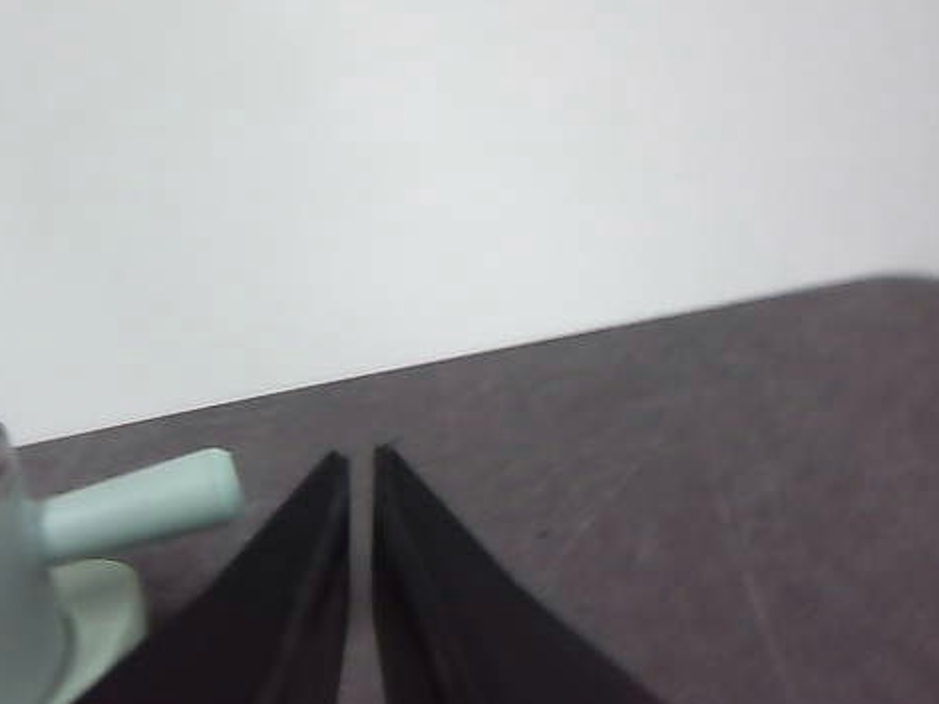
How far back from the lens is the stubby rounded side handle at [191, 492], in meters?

0.359 m.

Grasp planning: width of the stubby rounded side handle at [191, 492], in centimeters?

2.8 cm.

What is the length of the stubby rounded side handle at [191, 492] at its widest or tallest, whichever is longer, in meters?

0.078 m.

